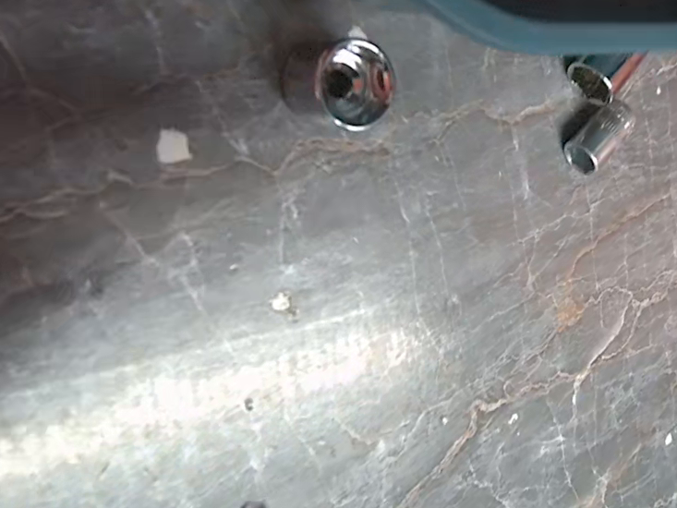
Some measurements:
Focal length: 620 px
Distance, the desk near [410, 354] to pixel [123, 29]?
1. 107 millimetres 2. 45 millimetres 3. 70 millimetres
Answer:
1
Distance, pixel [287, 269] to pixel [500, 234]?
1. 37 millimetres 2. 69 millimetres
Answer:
2
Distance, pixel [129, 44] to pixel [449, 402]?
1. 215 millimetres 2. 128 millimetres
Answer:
2
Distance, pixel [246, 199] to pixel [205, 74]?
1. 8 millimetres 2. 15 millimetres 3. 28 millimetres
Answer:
3
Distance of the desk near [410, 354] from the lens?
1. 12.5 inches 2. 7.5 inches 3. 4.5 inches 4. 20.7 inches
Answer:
2
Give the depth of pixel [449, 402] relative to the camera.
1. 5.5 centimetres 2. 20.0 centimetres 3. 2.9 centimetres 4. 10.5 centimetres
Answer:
2
